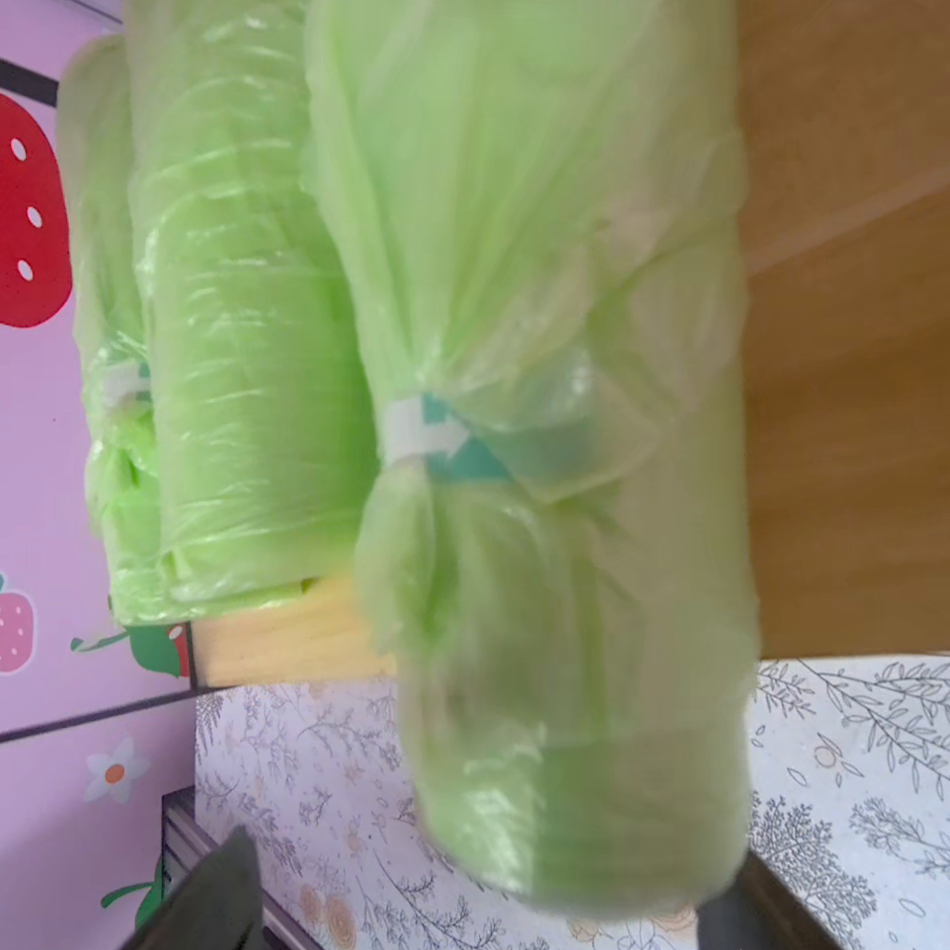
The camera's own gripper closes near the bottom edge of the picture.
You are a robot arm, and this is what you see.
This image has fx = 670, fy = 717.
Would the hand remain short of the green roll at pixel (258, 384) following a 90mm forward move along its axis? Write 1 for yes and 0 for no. 0
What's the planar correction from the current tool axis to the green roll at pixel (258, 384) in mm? left by 37mm; up by 57mm
